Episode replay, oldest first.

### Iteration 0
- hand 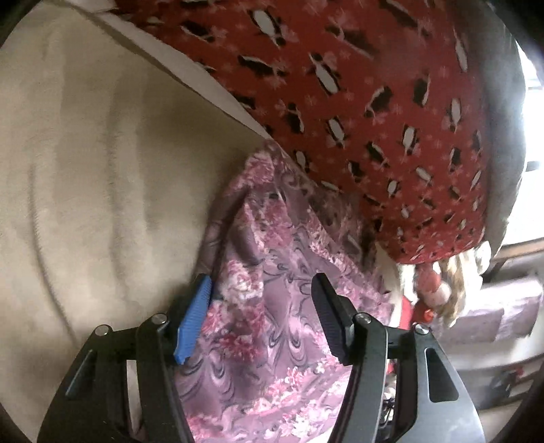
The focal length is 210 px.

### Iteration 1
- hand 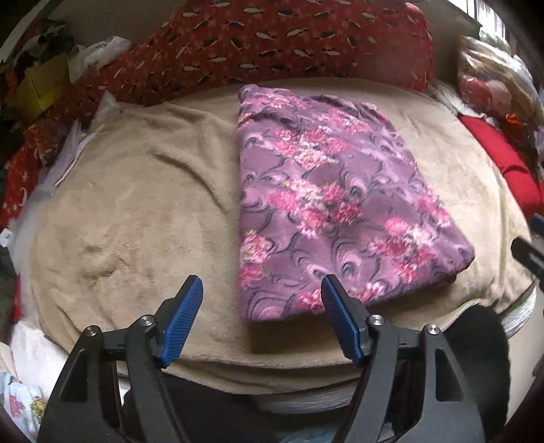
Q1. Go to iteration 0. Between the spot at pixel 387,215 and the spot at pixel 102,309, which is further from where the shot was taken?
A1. the spot at pixel 387,215

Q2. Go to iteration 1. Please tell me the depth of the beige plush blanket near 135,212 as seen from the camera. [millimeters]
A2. 221 millimeters

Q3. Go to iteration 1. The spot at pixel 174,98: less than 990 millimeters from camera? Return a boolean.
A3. true

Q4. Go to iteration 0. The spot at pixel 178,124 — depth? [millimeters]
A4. 127 millimeters

